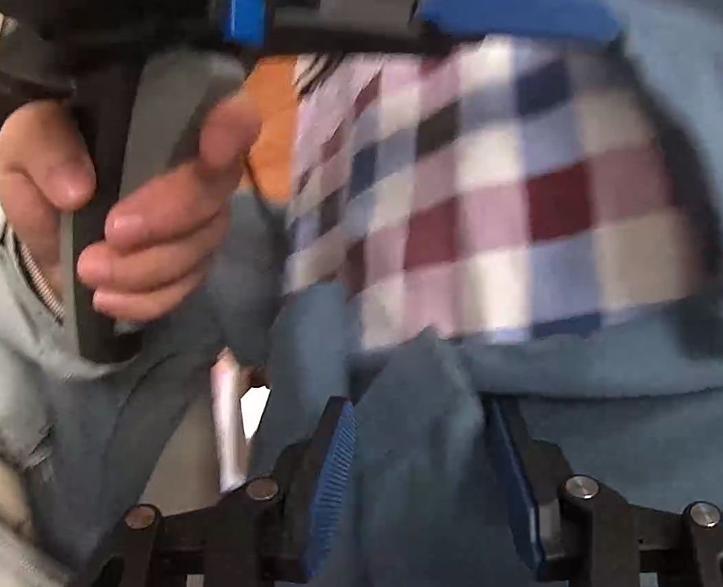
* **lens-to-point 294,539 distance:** 6.5 cm
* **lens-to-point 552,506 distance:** 6.5 cm
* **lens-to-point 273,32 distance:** 11.2 cm
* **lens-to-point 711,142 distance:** 7.6 cm
